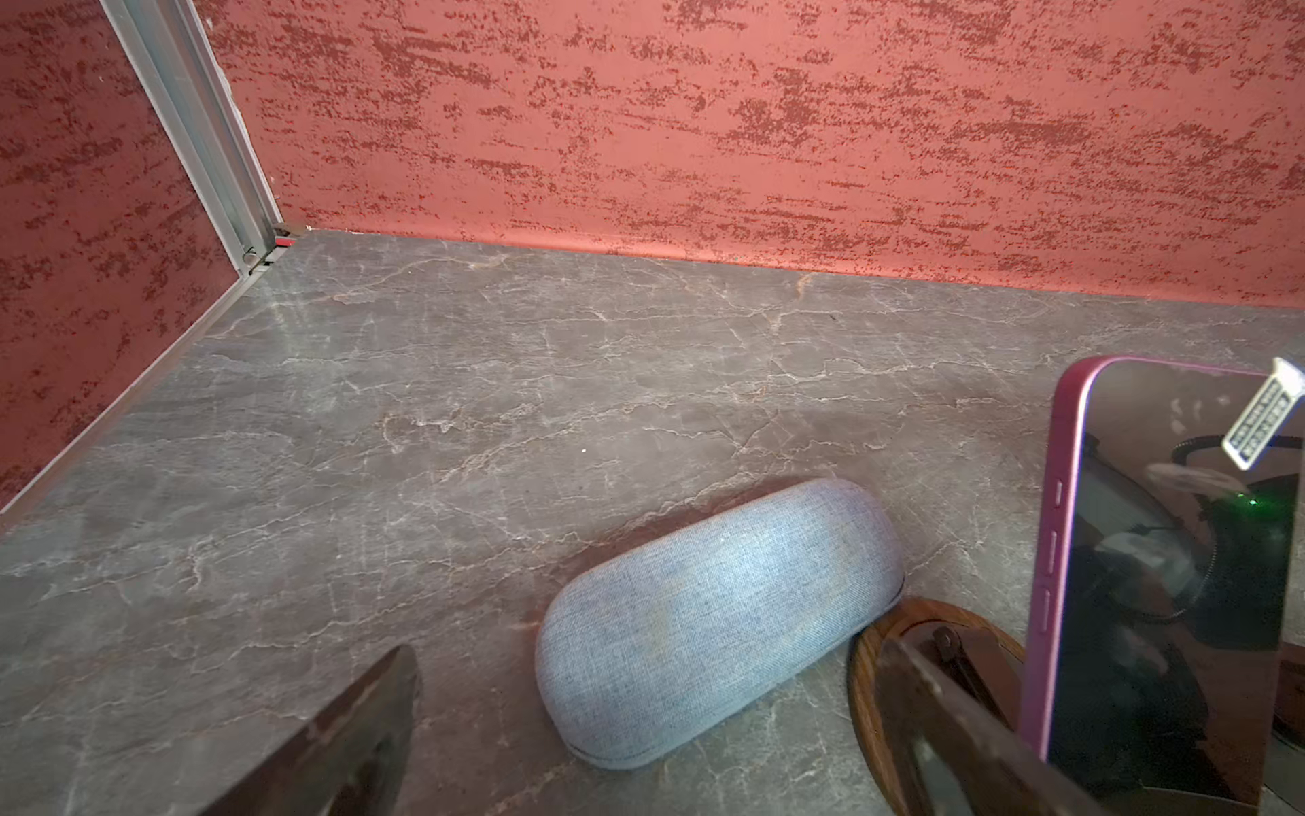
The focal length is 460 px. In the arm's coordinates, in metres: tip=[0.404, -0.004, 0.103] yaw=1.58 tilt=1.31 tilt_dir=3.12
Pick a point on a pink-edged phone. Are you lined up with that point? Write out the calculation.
Pink-edged phone: pixel (1162, 559)
Spot straight below the gripper: (617, 770)
Error right in the image: about 0.132 m
Error up in the image: about 0.025 m
Image right, in the arm's axes = (cos(yaw), sin(yaw)) = (cos(1.58), sin(1.58)) = (-0.009, 1.000)
Image up, in the arm's axes = (-sin(yaw), cos(yaw)) = (-1.000, -0.009)
Move = error right * image right + error up * image up = 0.132 * (-0.009, 1.000) + 0.025 * (-1.000, -0.009) = (-0.026, 0.132) m
Goal = tip + move = (0.404, -0.004) + (-0.026, 0.132) = (0.378, 0.128) m
Length of the move = sqrt((-0.026)^2 + 0.132^2) = 0.135 m
Lined up (within 0.02 m)? 0.135 >= 0.02, so no
